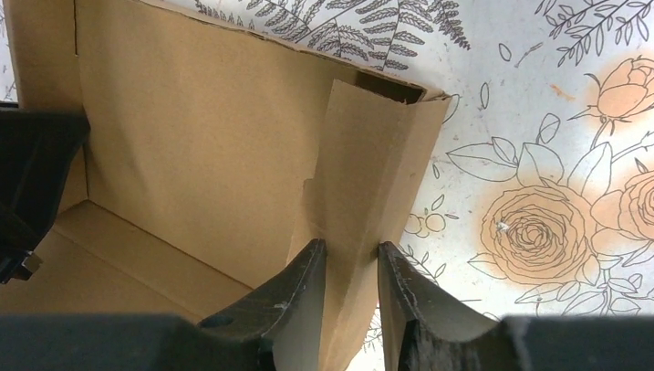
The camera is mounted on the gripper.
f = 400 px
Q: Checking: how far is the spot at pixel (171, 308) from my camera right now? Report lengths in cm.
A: About 20.1 centimetres.
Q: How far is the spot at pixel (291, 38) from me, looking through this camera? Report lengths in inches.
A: About 6.5 inches.
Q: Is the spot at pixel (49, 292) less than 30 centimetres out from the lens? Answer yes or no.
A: Yes.
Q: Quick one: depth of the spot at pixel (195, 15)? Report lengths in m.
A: About 0.161 metres.
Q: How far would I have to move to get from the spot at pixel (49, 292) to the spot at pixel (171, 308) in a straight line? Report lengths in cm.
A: About 5.6 centimetres.
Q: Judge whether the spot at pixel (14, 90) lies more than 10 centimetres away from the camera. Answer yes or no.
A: Yes.
